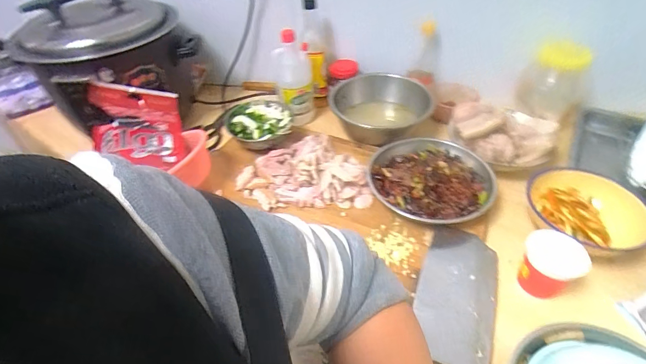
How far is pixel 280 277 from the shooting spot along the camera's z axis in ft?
0.743

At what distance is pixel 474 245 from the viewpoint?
576mm

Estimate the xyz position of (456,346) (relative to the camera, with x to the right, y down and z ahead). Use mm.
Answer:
(172, 213, 453)

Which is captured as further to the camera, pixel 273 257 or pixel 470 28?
pixel 470 28

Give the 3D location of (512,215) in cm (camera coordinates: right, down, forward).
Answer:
(33.9, 6.1, 62.8)

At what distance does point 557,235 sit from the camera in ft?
1.641

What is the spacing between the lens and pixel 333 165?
2.215 feet

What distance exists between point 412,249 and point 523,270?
16.3 centimetres

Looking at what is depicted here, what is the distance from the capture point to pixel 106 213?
17.0 cm

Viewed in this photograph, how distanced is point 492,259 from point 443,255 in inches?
2.99

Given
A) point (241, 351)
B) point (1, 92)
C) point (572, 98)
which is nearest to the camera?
point (241, 351)

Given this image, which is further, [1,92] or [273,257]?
[1,92]

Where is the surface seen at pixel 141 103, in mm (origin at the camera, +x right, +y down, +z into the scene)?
(-377, -164, 730)

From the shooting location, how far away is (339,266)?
0.274 metres

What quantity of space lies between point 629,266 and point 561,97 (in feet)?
1.273

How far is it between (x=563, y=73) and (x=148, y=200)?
33.90 inches

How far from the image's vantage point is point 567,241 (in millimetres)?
494

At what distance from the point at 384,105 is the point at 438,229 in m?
0.376

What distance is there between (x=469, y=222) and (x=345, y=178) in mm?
232

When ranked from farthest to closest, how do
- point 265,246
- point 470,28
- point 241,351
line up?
point 470,28
point 265,246
point 241,351

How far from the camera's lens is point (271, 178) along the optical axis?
0.678 m

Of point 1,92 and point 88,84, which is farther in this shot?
point 1,92

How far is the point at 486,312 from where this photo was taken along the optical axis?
18.97 inches
